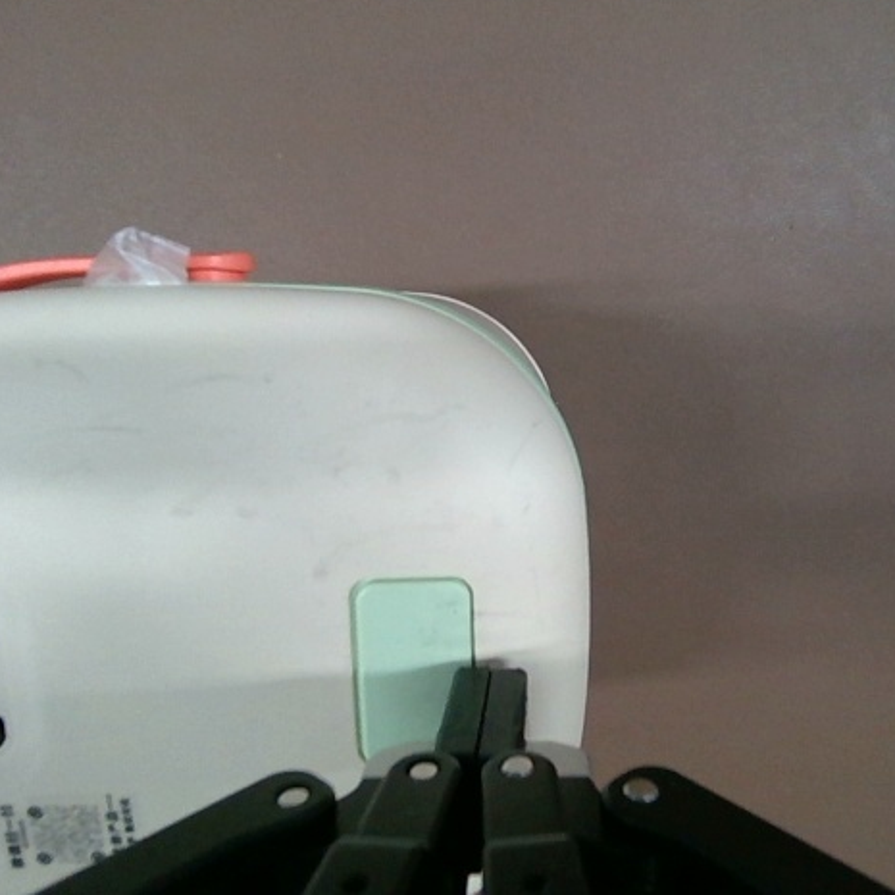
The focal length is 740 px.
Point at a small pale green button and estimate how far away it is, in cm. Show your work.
Pixel: (412, 636)
Endpoints: (355, 669), (469, 664)
Apparent size = sqrt((469 - 355)^2 + (669 - 664)^2) = 114 px
True size ≈ 2.4 cm
Distance = focal length * true size / apparent size = 740 * 2.4 / 114 = 15.6 cm
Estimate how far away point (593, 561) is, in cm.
34.8
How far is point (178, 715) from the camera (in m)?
0.156
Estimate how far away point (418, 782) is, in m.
0.105
